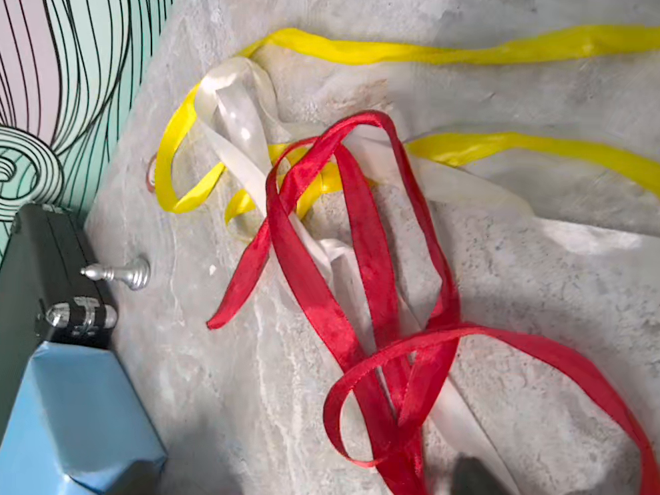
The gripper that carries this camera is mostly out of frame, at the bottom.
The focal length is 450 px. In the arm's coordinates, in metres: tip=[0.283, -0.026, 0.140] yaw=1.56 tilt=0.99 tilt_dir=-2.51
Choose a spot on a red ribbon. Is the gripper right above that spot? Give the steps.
Red ribbon: pixel (395, 411)
Going straight down, the gripper lands at: (512, 424)
Gap right in the image: about -0.058 m
Gap up in the image: about 0.001 m
Image right, in the arm's axes = (cos(yaw), sin(yaw)) = (cos(1.56), sin(1.56)) = (0.011, 1.000)
Image up, in the arm's axes = (-sin(yaw), cos(yaw)) = (-1.000, 0.011)
Move = gap right * image right + gap up * image up = -0.058 * (0.011, 1.000) + 0.001 * (-1.000, 0.011) = (-0.002, -0.058) m
Target = tip + move = (0.283, -0.026) + (-0.002, -0.058) = (0.281, -0.084) m
Length of the move = sqrt((-0.002)^2 + (-0.058)^2) = 0.058 m
Lined up (within 0.02 m)? 0.058 >= 0.02, so no
